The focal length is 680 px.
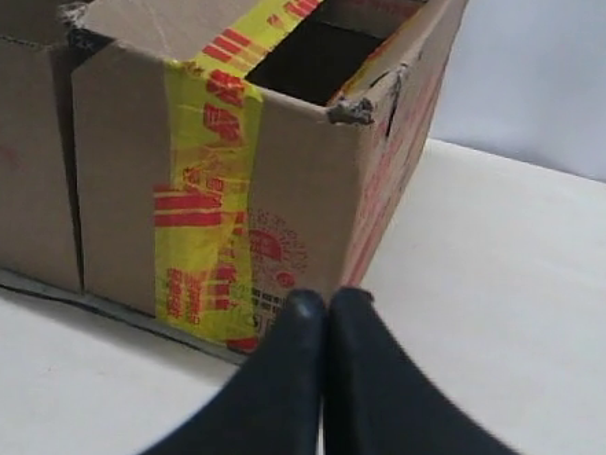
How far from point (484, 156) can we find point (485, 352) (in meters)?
0.274

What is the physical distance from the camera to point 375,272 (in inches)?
21.58

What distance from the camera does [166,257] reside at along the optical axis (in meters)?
0.440

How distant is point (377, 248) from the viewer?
56.7 centimetres

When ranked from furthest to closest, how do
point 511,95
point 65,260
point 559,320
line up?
point 511,95, point 559,320, point 65,260

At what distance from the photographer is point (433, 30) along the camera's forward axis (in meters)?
0.426

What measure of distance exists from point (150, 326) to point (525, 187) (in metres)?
0.389

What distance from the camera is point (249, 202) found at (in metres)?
0.387

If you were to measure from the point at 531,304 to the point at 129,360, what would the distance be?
0.305m

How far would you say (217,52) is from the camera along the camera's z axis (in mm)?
424

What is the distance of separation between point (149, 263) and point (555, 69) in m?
0.435

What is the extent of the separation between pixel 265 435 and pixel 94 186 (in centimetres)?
37.8

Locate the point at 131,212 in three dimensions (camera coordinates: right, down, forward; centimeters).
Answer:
(-10.8, -1.0, 42.6)

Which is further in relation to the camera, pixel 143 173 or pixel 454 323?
pixel 454 323

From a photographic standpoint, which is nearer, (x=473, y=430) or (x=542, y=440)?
(x=473, y=430)

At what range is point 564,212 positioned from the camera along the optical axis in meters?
0.639

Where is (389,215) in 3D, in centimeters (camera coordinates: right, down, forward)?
(7.4, -1.1, 57.4)

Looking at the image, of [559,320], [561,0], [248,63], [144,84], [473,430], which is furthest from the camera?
[561,0]

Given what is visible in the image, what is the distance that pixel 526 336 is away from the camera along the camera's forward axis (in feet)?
1.673

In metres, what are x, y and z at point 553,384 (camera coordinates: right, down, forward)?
(0.173, 0.108, 0.477)

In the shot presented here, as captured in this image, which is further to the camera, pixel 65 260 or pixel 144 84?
pixel 65 260

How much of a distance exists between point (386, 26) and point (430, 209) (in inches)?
6.76

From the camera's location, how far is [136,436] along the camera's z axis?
415 mm
